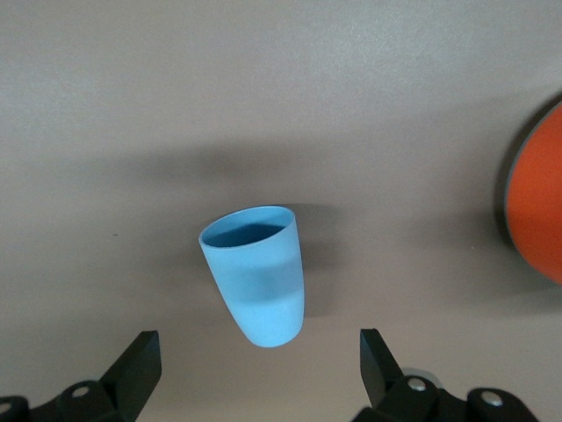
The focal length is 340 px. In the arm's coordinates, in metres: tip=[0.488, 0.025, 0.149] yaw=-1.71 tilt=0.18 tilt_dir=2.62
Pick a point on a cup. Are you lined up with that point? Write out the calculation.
Cup: at (250, 248)
Spot straight below the gripper: (276, 252)
Offset right in the picture ≈ -0.019 m
Offset up in the picture ≈ 0.006 m
Picture right, in the arm's axes = (cos(yaw), sin(yaw)) = (cos(-1.71), sin(-1.71)) = (-0.139, -0.990)
Picture up, in the arm's axes = (-sin(yaw), cos(yaw)) = (0.990, -0.139)
Move = offset right * picture right + offset up * picture up = -0.019 * (-0.139, -0.990) + 0.006 * (0.990, -0.139) = (0.009, 0.018) m
New position = tip + move = (0.488, 0.025) + (0.009, 0.018) = (0.497, 0.043) m
Distance to move = sqrt(0.009^2 + 0.018^2) = 0.02012 m
Lined up (within 0.02 m)? 0.02012 >= 0.02, so no
